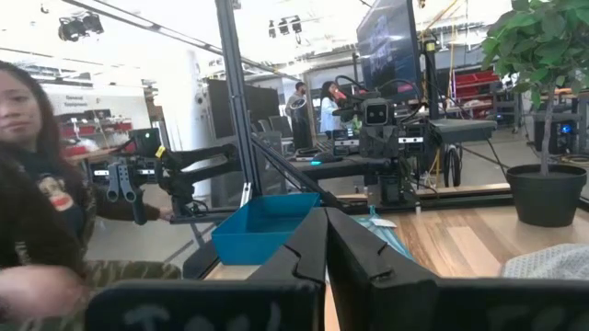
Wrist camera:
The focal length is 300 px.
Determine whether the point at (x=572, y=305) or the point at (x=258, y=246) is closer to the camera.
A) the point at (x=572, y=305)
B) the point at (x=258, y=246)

A

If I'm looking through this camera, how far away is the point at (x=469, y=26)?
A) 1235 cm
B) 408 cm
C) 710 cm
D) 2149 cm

B

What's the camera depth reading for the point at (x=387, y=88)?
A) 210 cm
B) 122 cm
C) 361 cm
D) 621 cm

B

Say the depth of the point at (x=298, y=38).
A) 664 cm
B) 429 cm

B

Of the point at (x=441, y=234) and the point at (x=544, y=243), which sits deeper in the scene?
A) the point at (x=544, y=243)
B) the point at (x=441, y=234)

B

